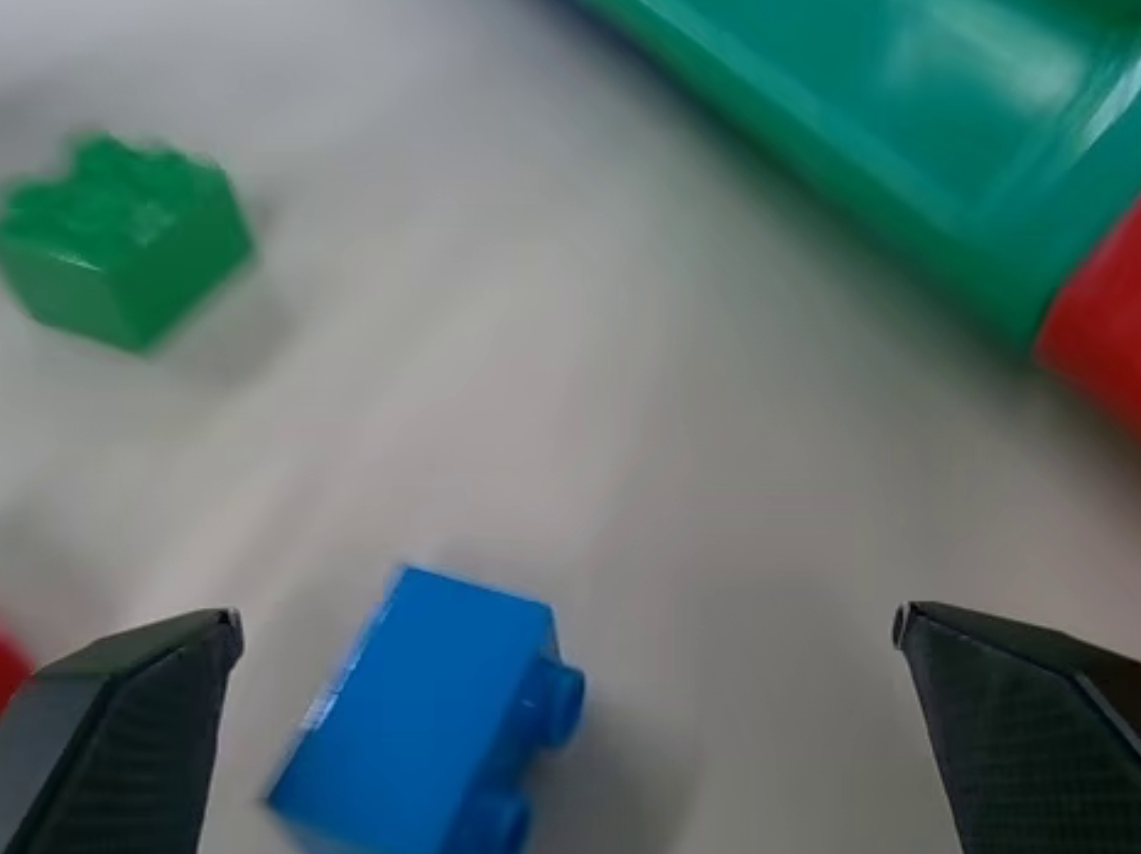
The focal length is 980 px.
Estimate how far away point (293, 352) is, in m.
0.170
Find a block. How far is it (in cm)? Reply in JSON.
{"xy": [423, 737], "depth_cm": 10.1}
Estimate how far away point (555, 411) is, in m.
0.152
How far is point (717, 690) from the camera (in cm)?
11.6
